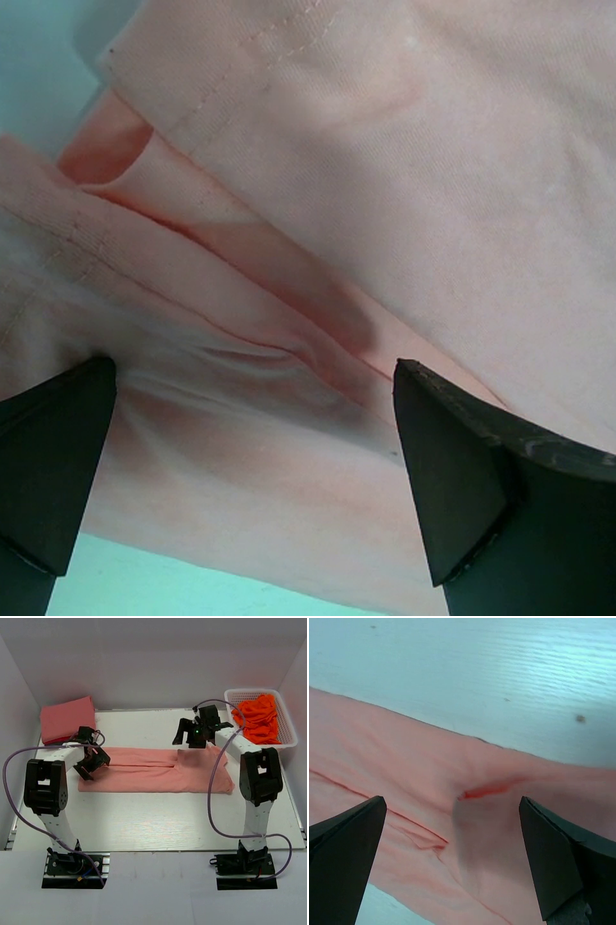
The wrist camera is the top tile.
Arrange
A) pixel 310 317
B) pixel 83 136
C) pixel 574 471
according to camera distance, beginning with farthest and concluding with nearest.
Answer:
pixel 310 317
pixel 83 136
pixel 574 471

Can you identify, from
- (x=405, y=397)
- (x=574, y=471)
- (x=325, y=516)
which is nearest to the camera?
(x=574, y=471)

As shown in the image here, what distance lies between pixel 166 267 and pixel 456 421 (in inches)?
3.16

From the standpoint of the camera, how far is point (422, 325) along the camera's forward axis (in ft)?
0.558

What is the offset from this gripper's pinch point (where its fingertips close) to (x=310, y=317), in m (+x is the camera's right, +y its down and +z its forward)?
(0.018, -0.015, 0.009)

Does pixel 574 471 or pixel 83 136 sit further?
pixel 83 136

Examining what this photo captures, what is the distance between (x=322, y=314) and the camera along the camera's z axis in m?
0.158

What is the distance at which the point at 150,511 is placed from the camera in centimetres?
17.6

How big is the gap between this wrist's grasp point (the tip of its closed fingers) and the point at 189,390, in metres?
0.023

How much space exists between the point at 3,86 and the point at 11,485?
8.3 centimetres

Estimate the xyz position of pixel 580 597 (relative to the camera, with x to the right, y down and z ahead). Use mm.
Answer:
(35, 37, 66)

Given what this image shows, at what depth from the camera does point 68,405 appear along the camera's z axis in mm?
114

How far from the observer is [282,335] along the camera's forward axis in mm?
152

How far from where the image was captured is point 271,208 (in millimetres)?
135

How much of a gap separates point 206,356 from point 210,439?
0.040 metres

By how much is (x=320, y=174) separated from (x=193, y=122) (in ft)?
0.116

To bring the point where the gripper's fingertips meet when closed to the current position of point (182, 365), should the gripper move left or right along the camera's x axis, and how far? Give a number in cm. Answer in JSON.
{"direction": "left", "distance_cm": 2.0}

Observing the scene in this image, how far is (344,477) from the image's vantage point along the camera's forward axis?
0.201 m

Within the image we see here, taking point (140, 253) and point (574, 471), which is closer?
point (574, 471)

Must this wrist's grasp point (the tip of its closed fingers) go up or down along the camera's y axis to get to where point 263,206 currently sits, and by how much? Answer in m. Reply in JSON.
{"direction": "up", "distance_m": 0.045}

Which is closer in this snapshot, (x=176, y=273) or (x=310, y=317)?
(x=176, y=273)

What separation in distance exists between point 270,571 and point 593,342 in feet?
0.528

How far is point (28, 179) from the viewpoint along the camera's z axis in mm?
110

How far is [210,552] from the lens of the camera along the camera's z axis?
0.649ft

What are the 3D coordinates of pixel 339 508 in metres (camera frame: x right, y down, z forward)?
(0.013, 0.082, 0.207)

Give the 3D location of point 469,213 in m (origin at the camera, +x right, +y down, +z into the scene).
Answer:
(0.048, -0.028, 0.155)

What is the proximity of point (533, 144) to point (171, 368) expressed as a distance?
0.124 metres
